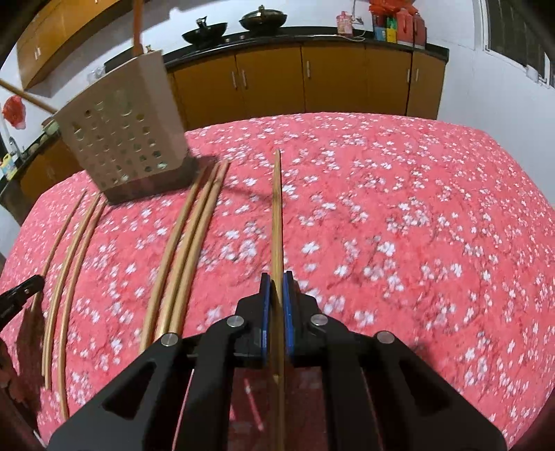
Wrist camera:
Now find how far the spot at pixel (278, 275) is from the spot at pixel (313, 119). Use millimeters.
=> ~251 mm
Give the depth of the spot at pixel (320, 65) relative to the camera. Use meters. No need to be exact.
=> ~0.99 m
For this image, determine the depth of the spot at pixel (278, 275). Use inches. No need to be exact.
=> ~5 in
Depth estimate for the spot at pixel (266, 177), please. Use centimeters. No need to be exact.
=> ~20 cm
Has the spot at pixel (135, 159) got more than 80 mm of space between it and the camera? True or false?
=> true
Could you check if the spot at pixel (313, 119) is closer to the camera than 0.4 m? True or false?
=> true
